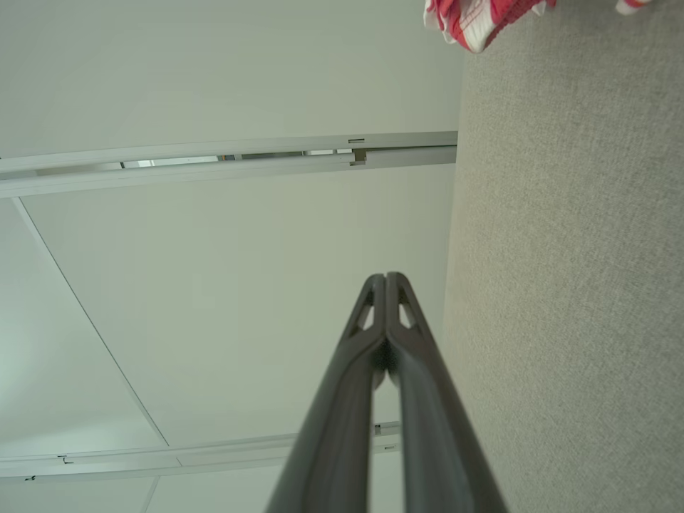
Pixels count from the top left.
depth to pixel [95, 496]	1275 mm
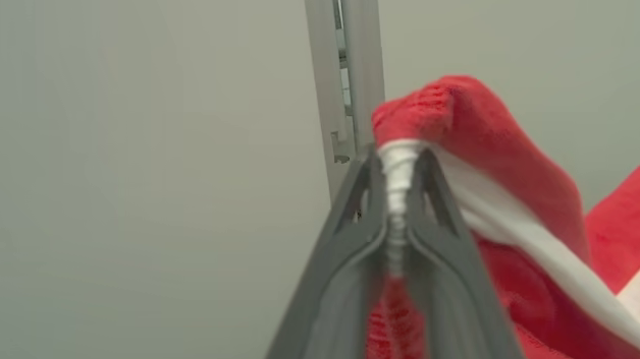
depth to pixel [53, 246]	468 mm
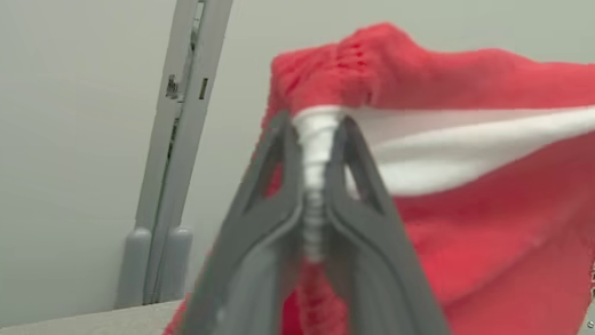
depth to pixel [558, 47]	1098 mm
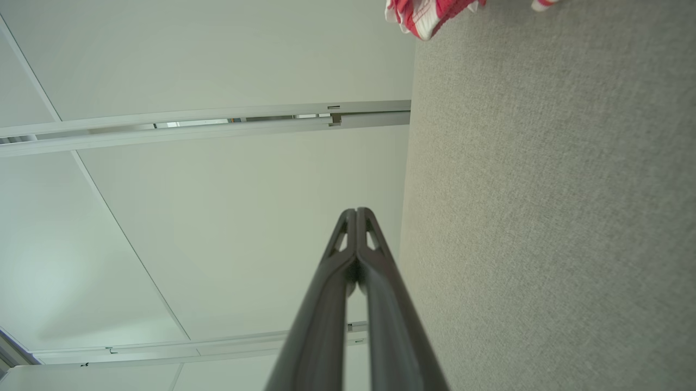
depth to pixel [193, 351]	1254 mm
